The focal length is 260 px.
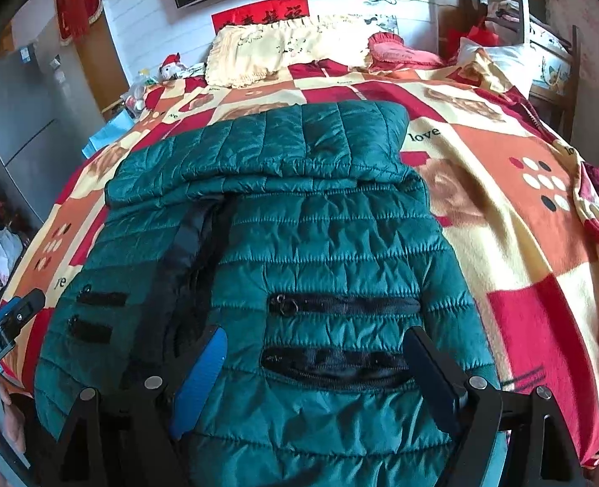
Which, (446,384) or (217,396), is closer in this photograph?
(446,384)

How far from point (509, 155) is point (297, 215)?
396 mm

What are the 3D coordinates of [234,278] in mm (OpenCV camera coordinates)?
(-52, 28, 198)

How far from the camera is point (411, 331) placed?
0.100m

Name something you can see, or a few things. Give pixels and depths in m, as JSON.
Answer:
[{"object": "teal quilted jacket", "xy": [309, 232], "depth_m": 0.220}]

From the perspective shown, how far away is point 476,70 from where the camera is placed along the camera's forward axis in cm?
54.6

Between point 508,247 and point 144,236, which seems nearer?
point 508,247

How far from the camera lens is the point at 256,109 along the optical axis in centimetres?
57.0

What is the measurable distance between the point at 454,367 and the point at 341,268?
123 mm

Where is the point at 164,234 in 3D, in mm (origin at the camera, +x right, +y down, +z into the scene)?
(-147, -11, 254)

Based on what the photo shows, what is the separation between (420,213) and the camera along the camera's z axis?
21.7 centimetres

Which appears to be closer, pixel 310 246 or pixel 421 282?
pixel 421 282

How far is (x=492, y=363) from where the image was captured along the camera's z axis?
121 millimetres

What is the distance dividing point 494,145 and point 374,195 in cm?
31.5

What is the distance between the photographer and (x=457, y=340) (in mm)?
136

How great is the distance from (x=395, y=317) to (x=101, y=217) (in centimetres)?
50.8

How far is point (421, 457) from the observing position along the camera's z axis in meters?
0.095

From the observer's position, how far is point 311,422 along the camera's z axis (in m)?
0.123
